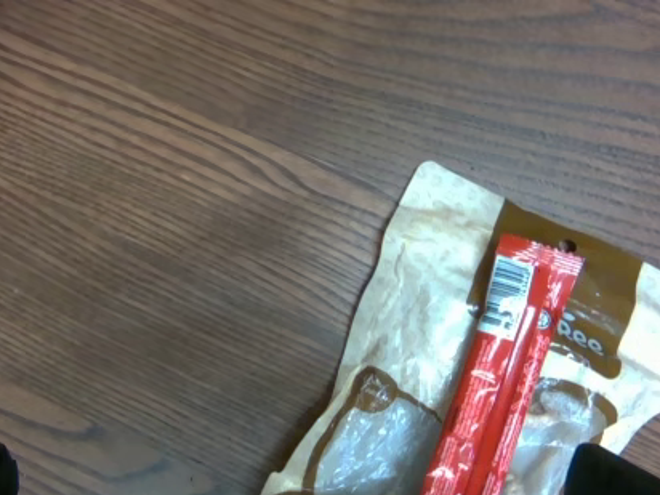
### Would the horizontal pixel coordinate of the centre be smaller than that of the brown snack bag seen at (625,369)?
yes

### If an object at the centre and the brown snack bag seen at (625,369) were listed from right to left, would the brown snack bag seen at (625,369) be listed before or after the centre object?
before

